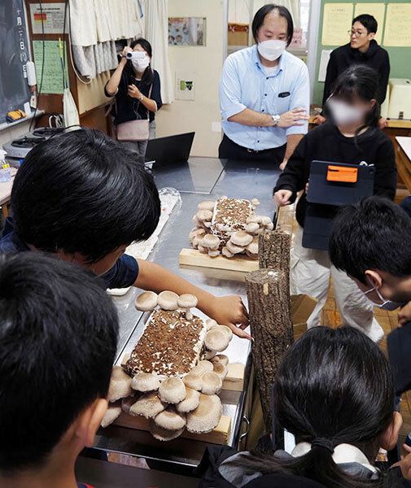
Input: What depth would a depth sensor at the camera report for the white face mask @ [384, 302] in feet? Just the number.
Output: 8
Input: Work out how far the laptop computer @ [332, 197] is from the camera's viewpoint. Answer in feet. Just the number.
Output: 9
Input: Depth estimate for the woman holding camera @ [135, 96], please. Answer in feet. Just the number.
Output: 14
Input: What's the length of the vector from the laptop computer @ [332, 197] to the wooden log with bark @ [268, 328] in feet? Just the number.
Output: 3
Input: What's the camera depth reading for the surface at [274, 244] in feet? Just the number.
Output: 8
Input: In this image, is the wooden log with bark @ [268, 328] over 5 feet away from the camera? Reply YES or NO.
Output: YES
